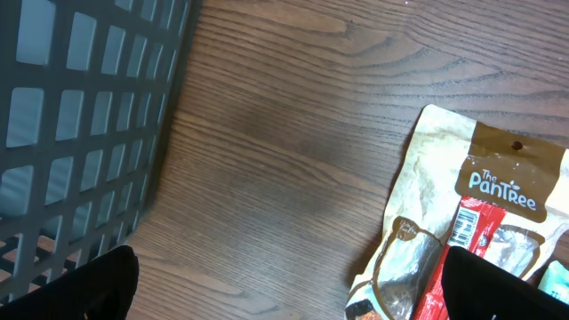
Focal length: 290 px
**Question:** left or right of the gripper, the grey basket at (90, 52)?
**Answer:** left

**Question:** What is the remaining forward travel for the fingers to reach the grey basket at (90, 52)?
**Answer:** 75 mm

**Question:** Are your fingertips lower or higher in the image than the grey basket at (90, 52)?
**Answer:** lower

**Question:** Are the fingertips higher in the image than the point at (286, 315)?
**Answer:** yes

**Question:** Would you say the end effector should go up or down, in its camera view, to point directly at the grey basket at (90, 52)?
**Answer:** up

